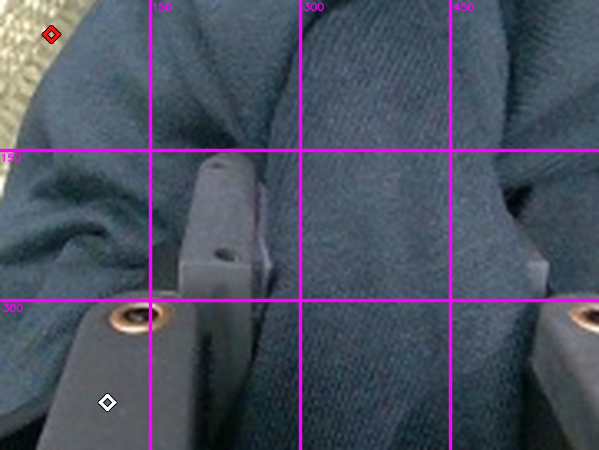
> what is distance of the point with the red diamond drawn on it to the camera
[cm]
Around 50.7 cm.
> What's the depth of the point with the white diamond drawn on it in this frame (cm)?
6.3 cm.
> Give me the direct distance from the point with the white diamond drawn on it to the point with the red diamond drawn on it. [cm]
roughly 49.7 cm
